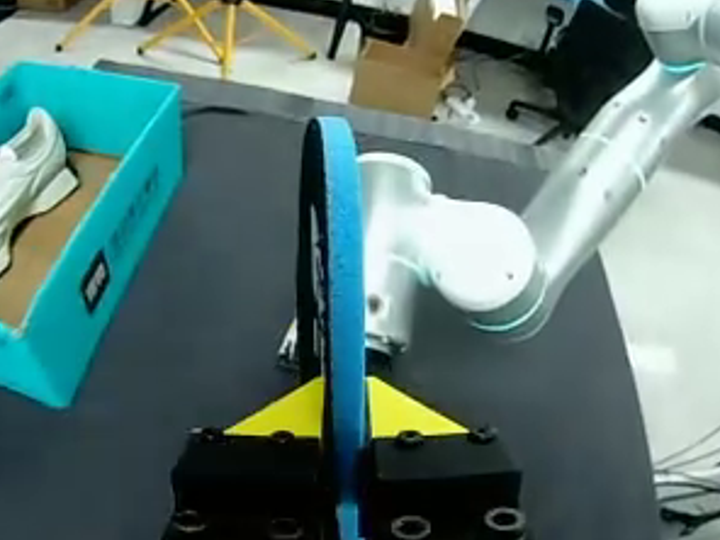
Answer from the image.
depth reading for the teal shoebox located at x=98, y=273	496mm
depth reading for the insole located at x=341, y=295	92mm
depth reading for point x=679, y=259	2093mm
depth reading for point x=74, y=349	465mm
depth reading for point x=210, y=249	652mm
